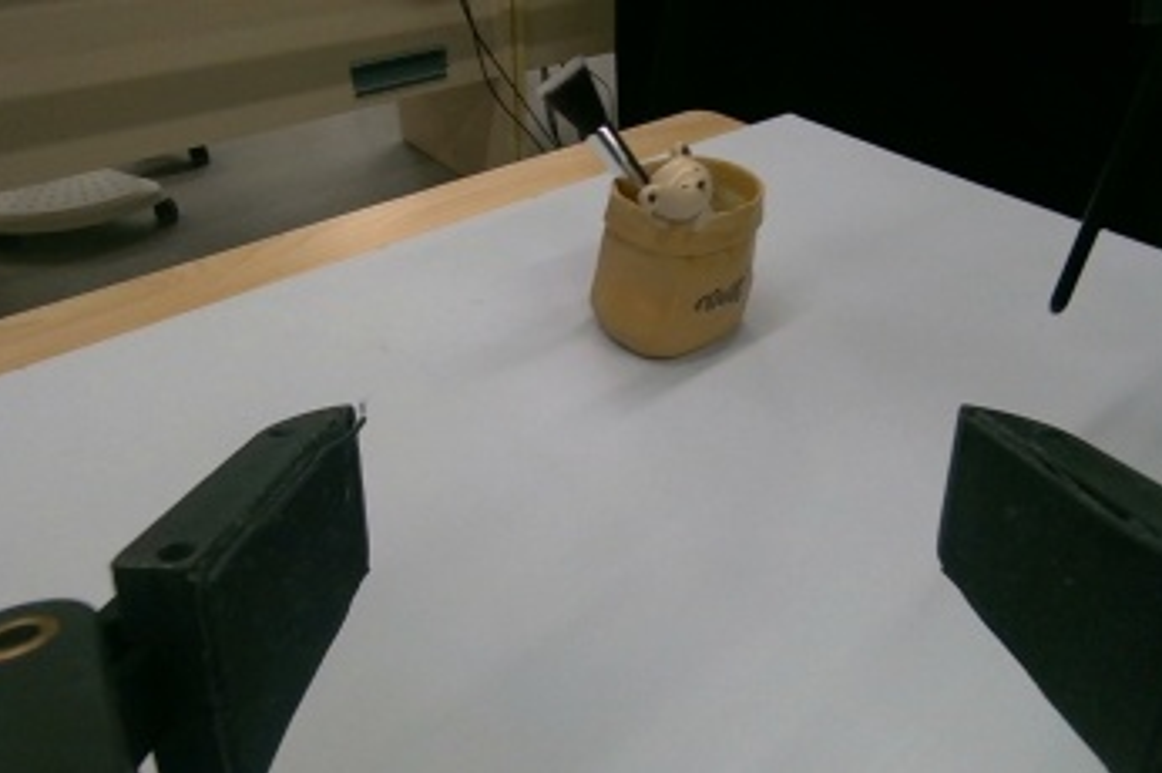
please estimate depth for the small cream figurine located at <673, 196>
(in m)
0.313

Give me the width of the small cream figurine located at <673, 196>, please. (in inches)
1.2

